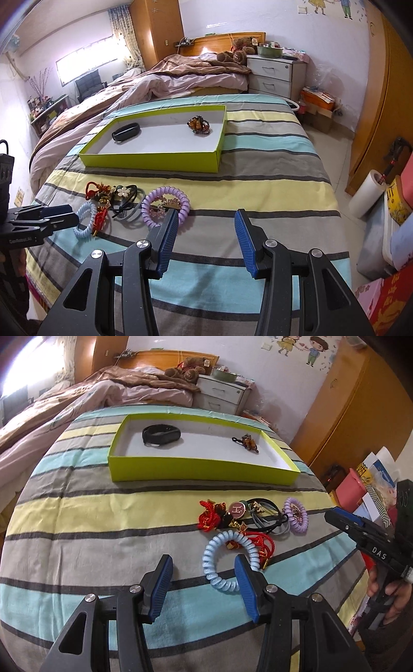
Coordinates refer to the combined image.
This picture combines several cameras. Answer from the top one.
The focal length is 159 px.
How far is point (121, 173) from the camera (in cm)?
23.3
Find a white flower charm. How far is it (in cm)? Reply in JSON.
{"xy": [125, 192], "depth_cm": 18.6}
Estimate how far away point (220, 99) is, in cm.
39.1
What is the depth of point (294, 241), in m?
0.126
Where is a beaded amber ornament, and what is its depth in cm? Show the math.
Position in the image: (198, 125)
Edges: (192, 117), (207, 134)
Size in the image = sqrt((207 - 192)^2 + (134 - 117)^2) = 23 px
Physical size: about 4.0 cm
Depth = focal length * physical size / size in the image = 159 * 4.0 / 23 = 27.7 cm
